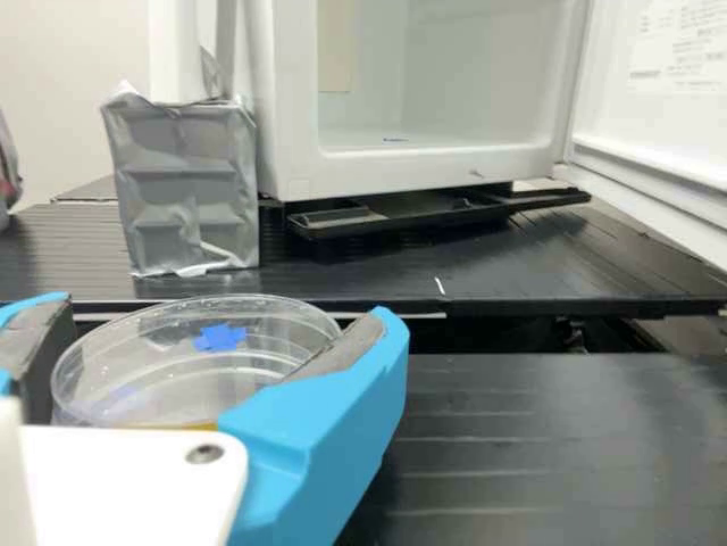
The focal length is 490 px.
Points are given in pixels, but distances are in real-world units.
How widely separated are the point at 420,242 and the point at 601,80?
21.8 cm

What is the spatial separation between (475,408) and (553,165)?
0.397 m

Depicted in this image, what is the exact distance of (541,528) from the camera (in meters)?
0.144

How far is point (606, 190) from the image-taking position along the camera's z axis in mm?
430

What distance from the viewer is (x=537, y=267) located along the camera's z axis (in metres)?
0.361

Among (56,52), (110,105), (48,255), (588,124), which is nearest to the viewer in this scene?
(110,105)

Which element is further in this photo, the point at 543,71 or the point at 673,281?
the point at 543,71

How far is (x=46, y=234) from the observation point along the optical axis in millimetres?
424

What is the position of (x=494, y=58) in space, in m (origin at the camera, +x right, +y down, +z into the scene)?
(0.141, -0.240, 0.558)

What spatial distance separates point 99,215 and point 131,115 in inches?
8.77

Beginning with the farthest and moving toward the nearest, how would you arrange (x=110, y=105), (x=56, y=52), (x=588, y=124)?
(x=56, y=52), (x=588, y=124), (x=110, y=105)

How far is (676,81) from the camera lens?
33.3 centimetres

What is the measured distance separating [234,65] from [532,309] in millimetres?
296

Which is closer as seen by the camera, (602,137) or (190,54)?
(190,54)

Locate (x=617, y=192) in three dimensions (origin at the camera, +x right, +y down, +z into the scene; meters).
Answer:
(0.205, -0.066, 0.410)

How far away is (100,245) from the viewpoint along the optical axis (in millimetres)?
402

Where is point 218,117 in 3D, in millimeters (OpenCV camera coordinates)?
(-95, -99, 317)

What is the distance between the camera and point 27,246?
1.303 ft

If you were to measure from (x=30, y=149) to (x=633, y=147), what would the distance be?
0.906 meters

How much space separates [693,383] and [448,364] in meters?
0.105

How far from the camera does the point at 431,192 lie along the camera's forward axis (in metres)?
0.473

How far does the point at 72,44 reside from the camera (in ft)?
2.602
